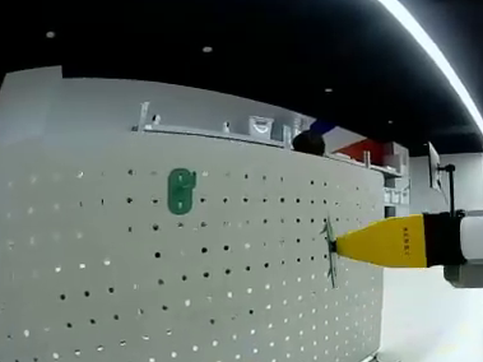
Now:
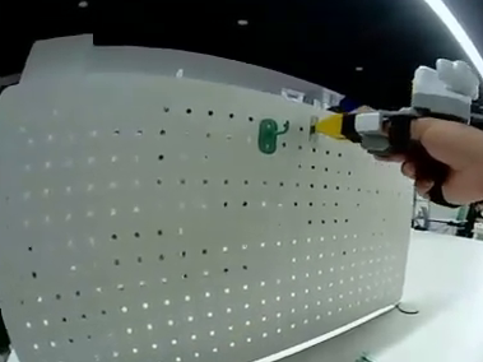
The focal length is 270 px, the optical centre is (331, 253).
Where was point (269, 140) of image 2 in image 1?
[182, 200]
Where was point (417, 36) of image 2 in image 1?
[386, 49]
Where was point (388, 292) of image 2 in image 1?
[365, 341]
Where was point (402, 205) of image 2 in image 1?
hidden
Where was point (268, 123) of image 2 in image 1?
[178, 177]
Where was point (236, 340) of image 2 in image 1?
out of view
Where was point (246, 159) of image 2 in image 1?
[154, 230]
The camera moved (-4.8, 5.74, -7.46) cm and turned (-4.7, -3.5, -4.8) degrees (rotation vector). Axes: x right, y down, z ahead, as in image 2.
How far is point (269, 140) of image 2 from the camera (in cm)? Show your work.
In image 1: (182, 200)
Lens distortion: too large to triangulate
Estimated depth ≈ 30.7 cm
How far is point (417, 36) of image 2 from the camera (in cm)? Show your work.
In image 1: (386, 49)
Lens distortion: too large to triangulate
Estimated depth ≈ 210.4 cm
